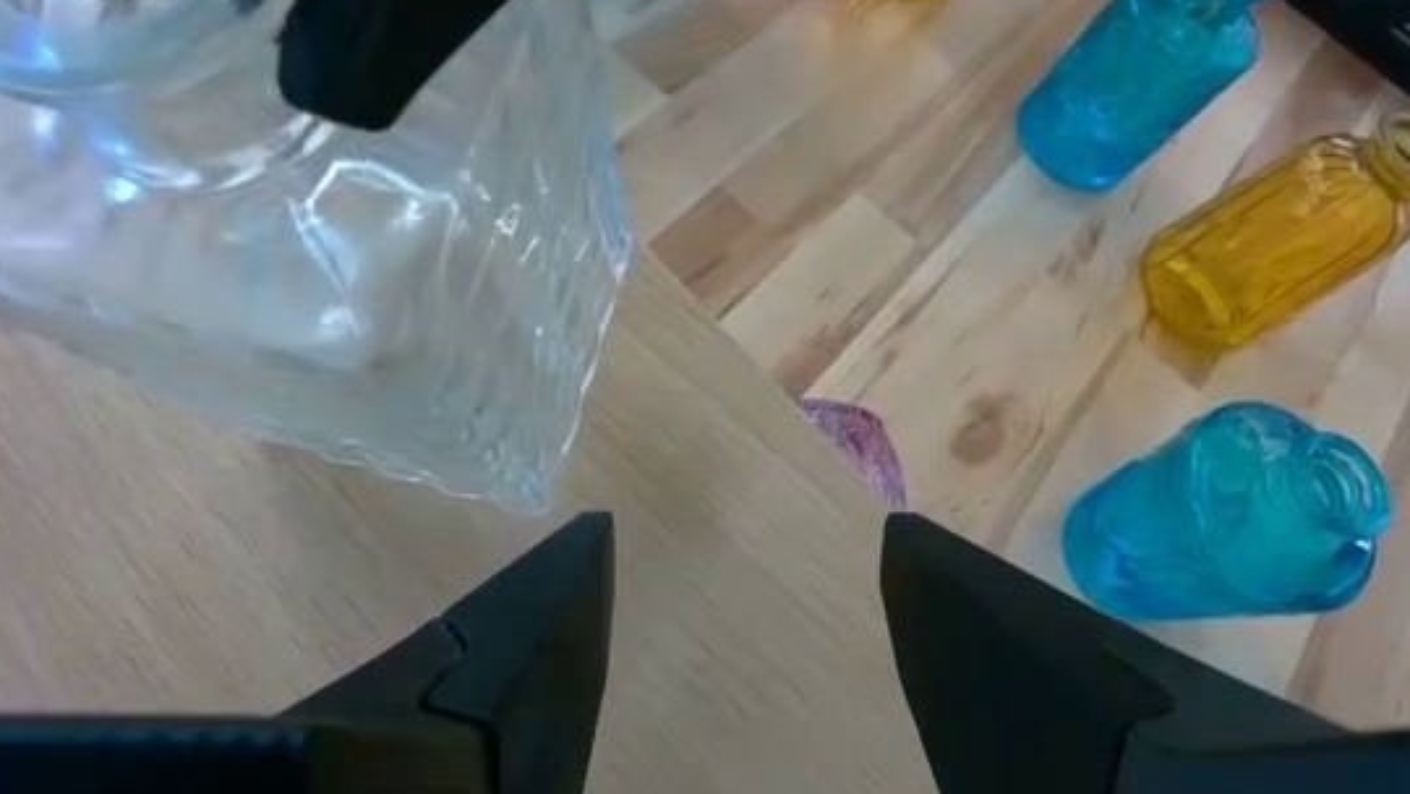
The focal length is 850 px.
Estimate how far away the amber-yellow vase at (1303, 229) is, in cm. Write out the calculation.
Physical size ≈ 5.5 cm
Edge pixels: (1266, 170), (1338, 285)
Size in pixels = √((1338 − 1266)² + (285 − 170)²) = 136 px
Depth = focal length × physical size ÷ size in pixels = 850 × 5.5 ÷ 136 = 34.4 cm
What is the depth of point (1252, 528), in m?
0.26
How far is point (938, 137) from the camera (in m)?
0.41
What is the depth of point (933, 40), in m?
0.44
